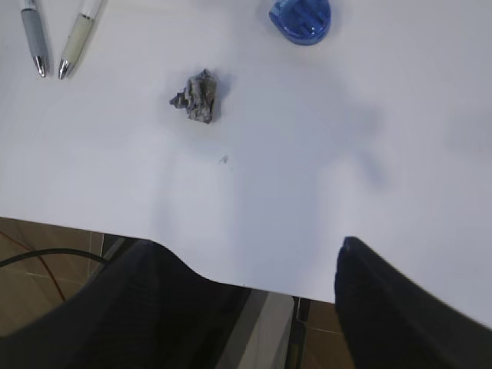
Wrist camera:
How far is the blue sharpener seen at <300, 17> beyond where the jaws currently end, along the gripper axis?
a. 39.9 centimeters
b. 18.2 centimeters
b. 18.2 centimeters
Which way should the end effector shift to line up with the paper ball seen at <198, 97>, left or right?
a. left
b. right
a. left
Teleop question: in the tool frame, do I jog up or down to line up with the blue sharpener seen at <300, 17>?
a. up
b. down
a. up
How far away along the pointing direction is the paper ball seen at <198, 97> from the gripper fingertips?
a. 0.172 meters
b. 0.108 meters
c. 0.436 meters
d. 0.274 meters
a. 0.172 meters
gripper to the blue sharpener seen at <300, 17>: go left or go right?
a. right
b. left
a. right
